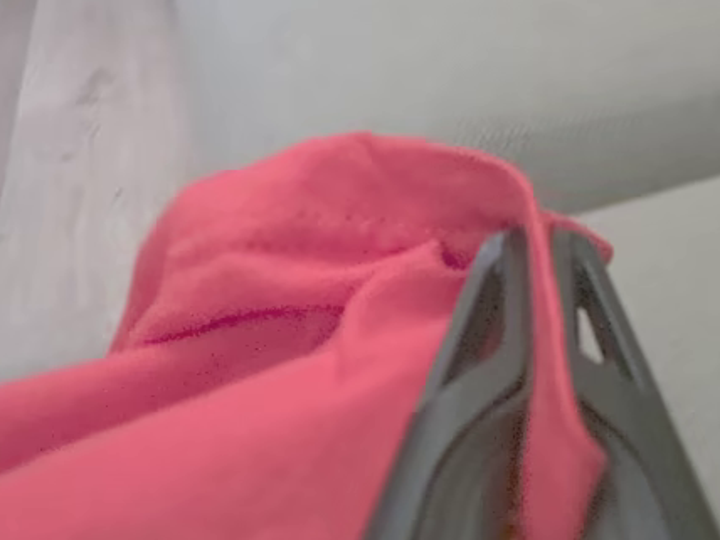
depth reading for point [648, 133]	51.2 centimetres
relative depth point [236, 86] wrt point [665, 150]	10.0 centimetres
point [26, 121] depth (from camera)	132.3 centimetres
dist point [665, 150] to point [712, 455]	33.2 centimetres
